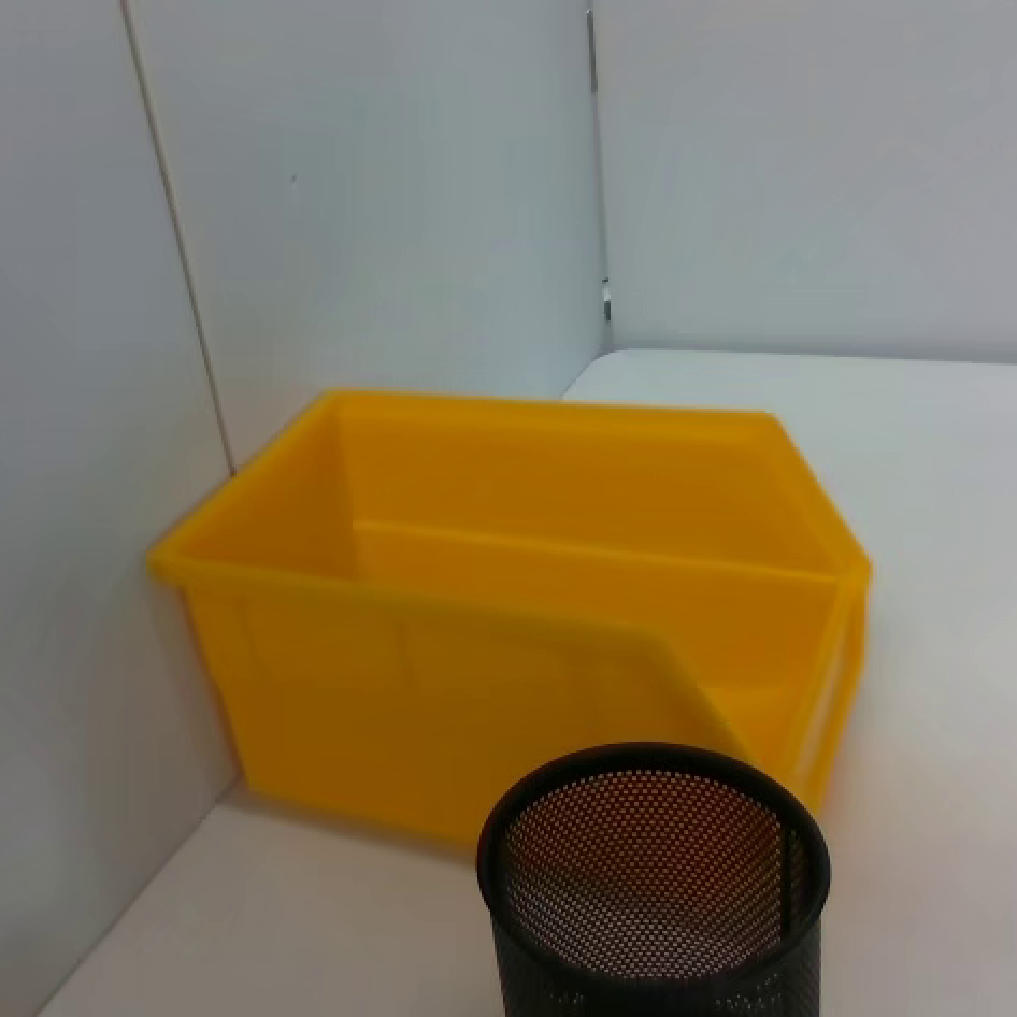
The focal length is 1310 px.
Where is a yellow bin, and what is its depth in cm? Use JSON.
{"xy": [497, 618], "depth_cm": 39.5}
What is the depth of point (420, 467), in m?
0.542
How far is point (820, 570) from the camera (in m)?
0.483
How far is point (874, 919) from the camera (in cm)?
42.2
